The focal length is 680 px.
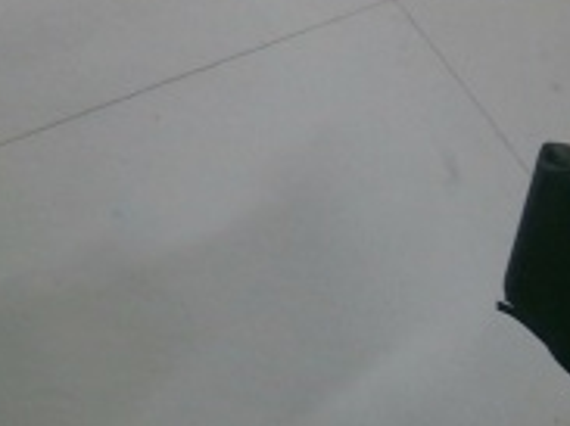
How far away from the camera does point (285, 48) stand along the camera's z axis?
0.555 ft

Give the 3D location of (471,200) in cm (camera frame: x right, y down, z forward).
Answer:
(4.2, -0.3, 16.9)

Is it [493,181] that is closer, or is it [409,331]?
[409,331]

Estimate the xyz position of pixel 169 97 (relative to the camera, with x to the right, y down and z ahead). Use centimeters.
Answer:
(-2.6, -2.6, 15.2)

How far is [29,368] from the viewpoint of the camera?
0.12 meters

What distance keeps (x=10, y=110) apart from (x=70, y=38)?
0.02m

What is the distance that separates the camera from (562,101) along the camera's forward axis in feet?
0.63

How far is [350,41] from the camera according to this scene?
17.7cm

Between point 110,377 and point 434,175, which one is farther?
point 434,175

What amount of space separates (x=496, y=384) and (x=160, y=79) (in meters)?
0.10

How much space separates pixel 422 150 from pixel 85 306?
0.09 metres

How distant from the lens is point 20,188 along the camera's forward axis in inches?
5.13

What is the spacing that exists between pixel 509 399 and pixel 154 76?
10.2 centimetres

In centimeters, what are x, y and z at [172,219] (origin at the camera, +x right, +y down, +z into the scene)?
(-2.4, 0.1, 14.0)

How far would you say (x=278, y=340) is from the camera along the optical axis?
0.450 feet

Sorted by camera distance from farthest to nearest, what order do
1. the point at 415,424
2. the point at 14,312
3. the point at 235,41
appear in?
the point at 235,41 > the point at 415,424 > the point at 14,312

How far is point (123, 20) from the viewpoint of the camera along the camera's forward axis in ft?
0.51

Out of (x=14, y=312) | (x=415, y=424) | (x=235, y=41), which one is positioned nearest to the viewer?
(x=14, y=312)

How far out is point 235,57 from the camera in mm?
163

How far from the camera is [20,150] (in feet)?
0.44

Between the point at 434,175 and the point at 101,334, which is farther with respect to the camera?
the point at 434,175

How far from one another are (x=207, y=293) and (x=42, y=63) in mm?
63

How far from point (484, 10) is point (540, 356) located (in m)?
0.10
